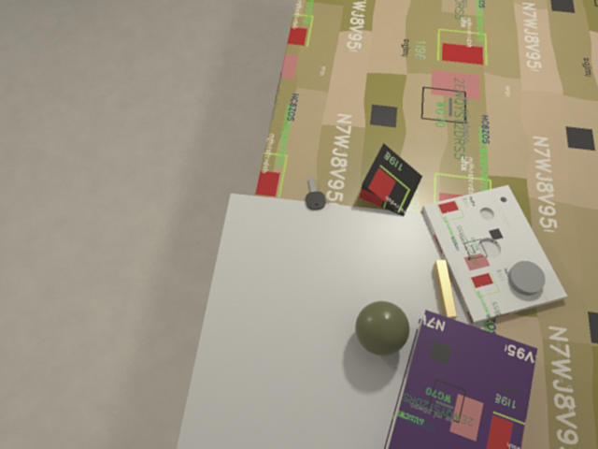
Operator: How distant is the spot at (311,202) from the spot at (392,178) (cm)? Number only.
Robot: 11
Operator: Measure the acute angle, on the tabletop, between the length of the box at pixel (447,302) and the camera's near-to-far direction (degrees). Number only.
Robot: 4
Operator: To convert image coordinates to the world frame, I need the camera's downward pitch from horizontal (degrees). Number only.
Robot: 62
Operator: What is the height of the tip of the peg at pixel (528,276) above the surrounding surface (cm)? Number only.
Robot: 1
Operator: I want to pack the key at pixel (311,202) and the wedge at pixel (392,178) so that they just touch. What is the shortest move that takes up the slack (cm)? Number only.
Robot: 4
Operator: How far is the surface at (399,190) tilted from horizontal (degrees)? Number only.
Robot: 30
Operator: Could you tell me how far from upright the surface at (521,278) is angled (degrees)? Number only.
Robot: 90
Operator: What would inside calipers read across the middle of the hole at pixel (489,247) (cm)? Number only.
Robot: 3
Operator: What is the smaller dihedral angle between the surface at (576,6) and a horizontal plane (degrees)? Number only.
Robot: 0
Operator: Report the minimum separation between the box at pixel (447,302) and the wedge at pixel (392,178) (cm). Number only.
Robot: 7
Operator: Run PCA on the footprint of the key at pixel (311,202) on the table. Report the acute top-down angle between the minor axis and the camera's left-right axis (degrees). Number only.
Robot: 10
